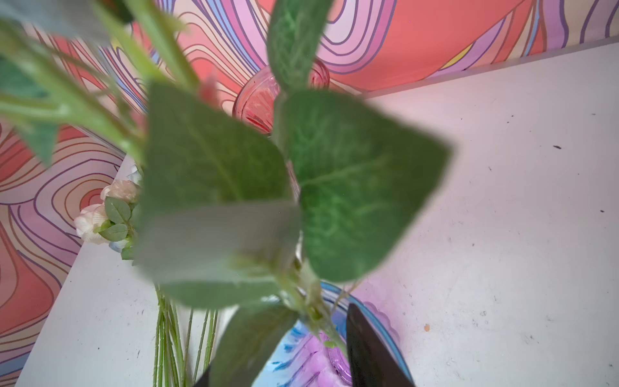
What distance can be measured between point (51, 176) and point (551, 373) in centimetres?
100.3

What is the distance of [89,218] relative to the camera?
1.487ft

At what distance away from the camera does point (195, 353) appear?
0.349 meters

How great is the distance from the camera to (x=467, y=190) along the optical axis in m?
0.309

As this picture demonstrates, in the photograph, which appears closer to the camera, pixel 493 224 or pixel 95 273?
pixel 493 224

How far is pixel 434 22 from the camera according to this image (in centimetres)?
36.0

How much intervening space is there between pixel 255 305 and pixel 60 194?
81.3cm

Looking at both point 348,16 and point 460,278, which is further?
point 348,16

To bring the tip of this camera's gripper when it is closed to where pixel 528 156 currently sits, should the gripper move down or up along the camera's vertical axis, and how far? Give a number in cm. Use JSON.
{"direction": "up", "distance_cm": 9.7}

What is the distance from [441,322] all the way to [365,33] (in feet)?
1.423

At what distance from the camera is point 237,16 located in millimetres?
388

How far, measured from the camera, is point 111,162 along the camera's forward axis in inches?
28.13

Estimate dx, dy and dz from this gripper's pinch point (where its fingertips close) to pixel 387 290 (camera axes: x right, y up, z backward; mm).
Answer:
(124, -74, -198)

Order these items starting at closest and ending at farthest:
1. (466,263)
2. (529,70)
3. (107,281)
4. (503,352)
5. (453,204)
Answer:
(503,352), (466,263), (453,204), (529,70), (107,281)

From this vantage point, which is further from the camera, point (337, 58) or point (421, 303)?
point (337, 58)

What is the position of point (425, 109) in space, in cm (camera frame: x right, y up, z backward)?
(23.3, 14.2, -39.1)

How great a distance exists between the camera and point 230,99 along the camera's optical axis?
21.25 inches

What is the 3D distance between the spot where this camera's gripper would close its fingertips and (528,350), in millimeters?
297

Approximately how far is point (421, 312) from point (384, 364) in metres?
0.264

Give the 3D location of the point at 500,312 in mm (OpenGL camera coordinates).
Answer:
(233, -127, -246)

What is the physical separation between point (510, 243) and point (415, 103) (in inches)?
10.10

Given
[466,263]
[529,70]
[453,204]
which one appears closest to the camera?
[466,263]

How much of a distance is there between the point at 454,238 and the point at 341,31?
1.204 ft

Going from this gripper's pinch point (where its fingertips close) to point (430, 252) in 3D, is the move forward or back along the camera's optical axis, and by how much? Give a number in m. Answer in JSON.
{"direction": "forward", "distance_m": 0.199}

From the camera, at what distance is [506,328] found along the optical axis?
9.39 inches

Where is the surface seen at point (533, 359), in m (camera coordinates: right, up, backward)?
(0.245, -0.160, -0.223)

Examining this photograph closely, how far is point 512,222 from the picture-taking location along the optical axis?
0.276 metres
